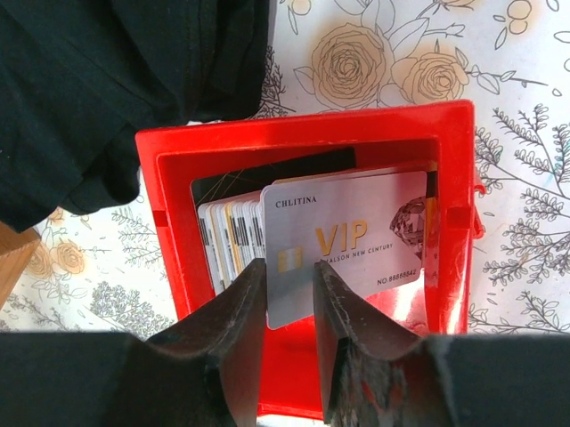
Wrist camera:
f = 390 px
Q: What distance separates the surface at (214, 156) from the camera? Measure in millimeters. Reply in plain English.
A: From where the picture was taken, the surface at (214, 156) is about 158 mm away.
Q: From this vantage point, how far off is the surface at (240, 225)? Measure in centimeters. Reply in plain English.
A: The surface at (240, 225) appears at a camera distance of 15.6 cm.
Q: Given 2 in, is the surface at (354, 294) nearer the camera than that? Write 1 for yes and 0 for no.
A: 0
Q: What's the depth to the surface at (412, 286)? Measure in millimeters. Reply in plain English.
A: From the viewpoint of this photo, the surface at (412, 286) is 201 mm away.
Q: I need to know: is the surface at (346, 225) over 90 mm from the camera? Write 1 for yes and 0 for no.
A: 1
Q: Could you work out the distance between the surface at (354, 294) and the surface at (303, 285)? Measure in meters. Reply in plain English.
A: Straight-line distance, the surface at (354, 294) to the surface at (303, 285): 0.051 m.
